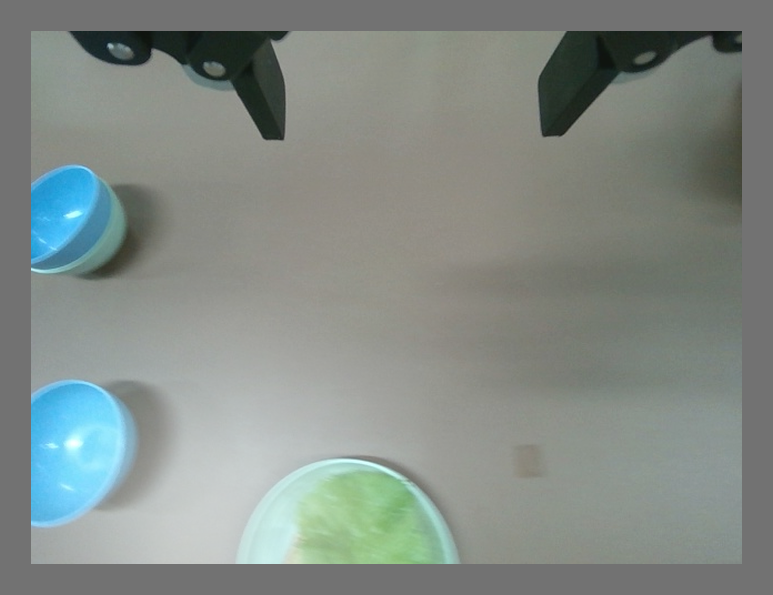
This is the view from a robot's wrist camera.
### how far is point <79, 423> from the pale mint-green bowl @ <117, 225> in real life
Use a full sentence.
As the crow flies, the pale mint-green bowl @ <117, 225> to point <79, 423> is 22.7 centimetres.

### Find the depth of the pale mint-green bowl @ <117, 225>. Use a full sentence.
From the viewpoint of this photo, the pale mint-green bowl @ <117, 225> is 51.1 centimetres away.

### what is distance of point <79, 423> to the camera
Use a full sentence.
The camera sees point <79, 423> at a depth of 45.7 centimetres.

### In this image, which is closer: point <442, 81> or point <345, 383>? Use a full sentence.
Of the two, point <442, 81> and point <345, 383>, the one nearest the camera is point <345, 383>.

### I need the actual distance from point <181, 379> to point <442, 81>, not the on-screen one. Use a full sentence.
The actual distance between point <181, 379> and point <442, 81> is close to 49.3 centimetres.

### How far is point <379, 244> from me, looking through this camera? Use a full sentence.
Along the camera's viewing axis, point <379, 244> is 50.5 centimetres out.

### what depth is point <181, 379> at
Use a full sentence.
The scene depth at point <181, 379> is 48.3 centimetres.

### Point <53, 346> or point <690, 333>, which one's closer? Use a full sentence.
Between point <690, 333> and point <53, 346>, the one closer to the camera is point <690, 333>.

